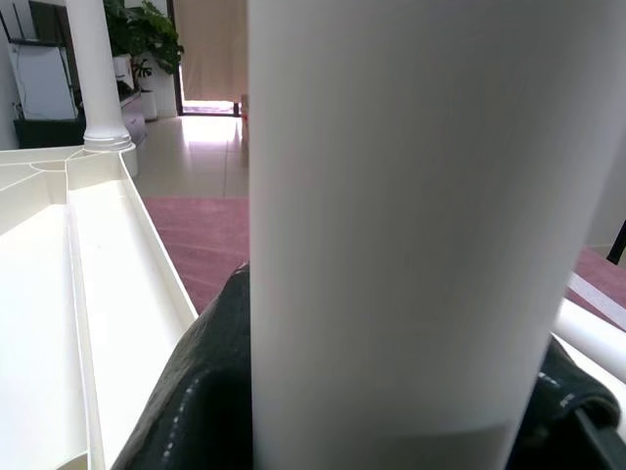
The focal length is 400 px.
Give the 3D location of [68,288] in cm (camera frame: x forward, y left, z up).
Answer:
(25.7, 15.8, -4.0)

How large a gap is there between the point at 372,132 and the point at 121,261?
0.267 meters

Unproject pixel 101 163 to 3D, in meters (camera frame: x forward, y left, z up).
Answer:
(0.397, 0.211, 0.065)

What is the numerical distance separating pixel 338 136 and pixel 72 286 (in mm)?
271

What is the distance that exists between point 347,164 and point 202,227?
1.092 ft

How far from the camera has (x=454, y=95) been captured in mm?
42

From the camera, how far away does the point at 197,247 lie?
1.085ft

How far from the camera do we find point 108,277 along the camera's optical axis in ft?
0.831

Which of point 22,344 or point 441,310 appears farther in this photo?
point 22,344

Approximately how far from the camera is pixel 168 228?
35.8cm

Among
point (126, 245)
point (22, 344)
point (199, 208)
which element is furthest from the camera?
point (199, 208)

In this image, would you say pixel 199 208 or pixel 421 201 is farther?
pixel 199 208

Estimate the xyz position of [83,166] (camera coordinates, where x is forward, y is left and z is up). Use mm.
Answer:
(383, 221, 59)

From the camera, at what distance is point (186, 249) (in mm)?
326

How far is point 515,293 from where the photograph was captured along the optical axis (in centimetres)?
5.1

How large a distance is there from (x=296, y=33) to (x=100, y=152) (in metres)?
0.423

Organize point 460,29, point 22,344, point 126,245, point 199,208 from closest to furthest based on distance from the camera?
point 460,29 → point 22,344 → point 126,245 → point 199,208

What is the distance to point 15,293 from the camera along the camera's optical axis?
0.817 feet

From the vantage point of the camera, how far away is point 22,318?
22.9 cm

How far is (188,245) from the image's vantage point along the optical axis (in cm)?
33.3

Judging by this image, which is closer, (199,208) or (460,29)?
(460,29)

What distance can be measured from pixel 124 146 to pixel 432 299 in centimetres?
45.1

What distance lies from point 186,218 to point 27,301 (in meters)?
0.156
